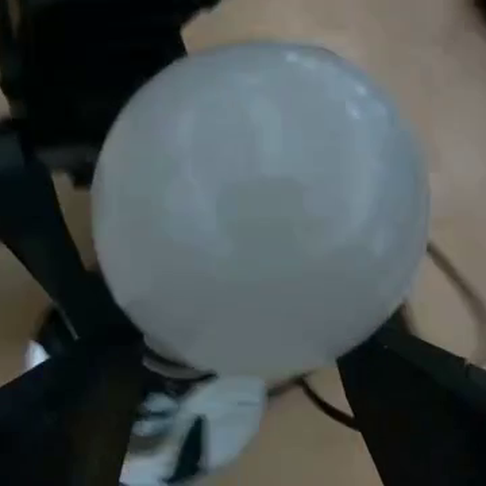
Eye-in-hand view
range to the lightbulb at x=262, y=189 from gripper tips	0.05 meters
